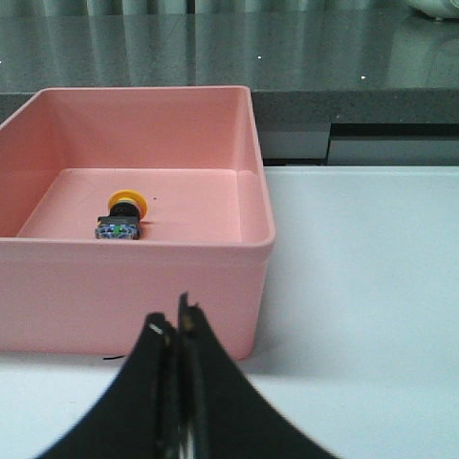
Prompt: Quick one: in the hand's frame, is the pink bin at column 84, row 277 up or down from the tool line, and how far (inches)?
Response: down by 2.6

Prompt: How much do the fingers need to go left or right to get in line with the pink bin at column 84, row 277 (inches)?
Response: left by 2.2

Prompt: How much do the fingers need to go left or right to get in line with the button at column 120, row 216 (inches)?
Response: left by 1.9

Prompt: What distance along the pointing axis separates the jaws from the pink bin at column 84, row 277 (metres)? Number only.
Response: 0.163

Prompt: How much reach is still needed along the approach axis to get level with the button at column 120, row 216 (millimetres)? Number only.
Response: 309

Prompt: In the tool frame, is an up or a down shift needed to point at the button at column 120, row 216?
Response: down

